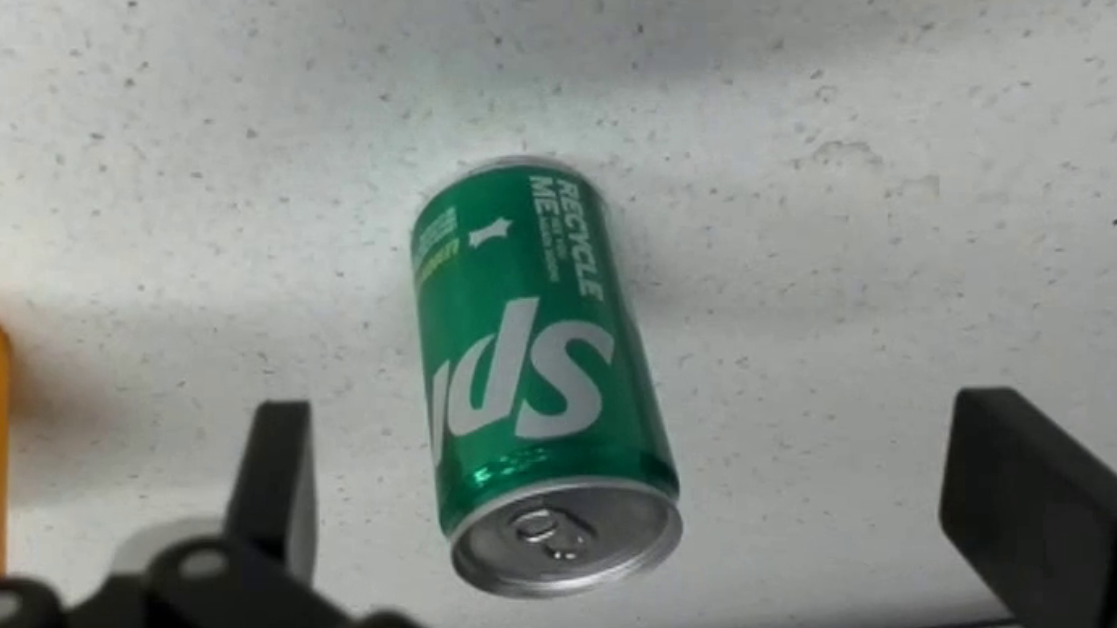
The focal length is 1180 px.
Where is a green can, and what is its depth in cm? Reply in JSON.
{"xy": [551, 446], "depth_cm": 25.9}
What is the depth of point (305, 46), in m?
0.285
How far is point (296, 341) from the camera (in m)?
0.372
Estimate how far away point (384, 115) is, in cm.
30.3
